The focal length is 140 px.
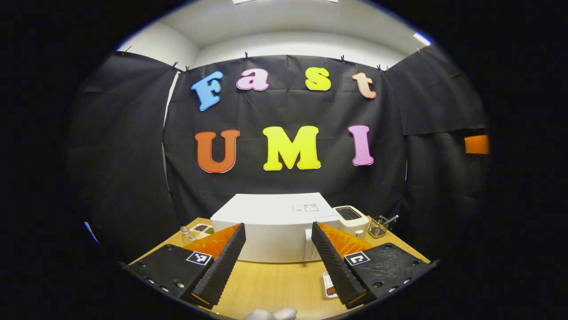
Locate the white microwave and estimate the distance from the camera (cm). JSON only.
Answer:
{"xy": [266, 226], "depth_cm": 33.9}

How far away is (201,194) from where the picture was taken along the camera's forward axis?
751 mm

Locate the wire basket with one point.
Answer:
(377, 226)

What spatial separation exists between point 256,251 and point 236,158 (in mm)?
571

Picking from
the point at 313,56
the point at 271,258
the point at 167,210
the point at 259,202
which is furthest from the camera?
the point at 313,56

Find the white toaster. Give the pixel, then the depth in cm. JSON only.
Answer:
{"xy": [350, 218], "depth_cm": 46.1}

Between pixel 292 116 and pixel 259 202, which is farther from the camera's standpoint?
pixel 292 116

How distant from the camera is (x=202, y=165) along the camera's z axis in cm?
75.4

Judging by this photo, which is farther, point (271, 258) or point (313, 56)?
point (313, 56)

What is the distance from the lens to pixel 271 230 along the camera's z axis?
0.340 m

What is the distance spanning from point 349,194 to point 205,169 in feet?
2.927

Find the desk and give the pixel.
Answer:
(270, 284)

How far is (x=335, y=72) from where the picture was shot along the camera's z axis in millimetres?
789

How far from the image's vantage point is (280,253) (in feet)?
1.166

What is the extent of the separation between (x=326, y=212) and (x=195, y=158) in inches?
30.93

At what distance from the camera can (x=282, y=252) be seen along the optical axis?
35.4 centimetres

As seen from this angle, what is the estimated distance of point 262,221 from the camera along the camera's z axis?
34.9cm

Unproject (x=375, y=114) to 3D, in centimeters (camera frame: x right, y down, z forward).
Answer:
(62.3, -36.8, 75.0)

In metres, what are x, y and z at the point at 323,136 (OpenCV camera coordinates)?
(0.237, -0.173, 0.791)

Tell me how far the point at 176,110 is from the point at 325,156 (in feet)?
3.403

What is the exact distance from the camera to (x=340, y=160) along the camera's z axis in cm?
77.7
